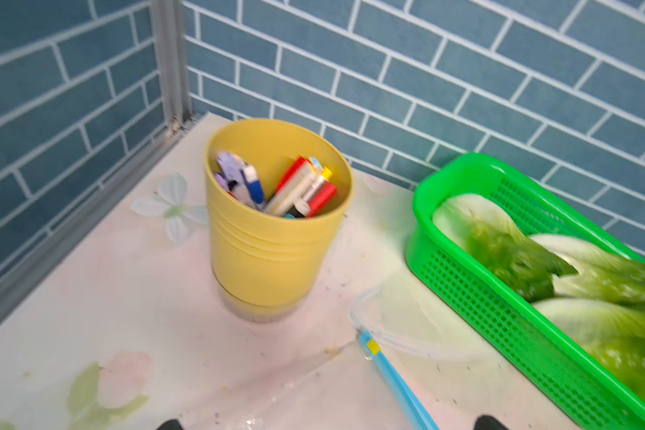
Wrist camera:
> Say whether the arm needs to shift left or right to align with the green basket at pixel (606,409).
Pretty sure it's right.
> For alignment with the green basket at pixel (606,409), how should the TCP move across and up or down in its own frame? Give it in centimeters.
Move the gripper 28.7 centimeters right and 18.3 centimeters down.
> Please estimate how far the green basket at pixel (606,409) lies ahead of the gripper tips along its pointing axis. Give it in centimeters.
The green basket at pixel (606,409): 14.1 centimeters.
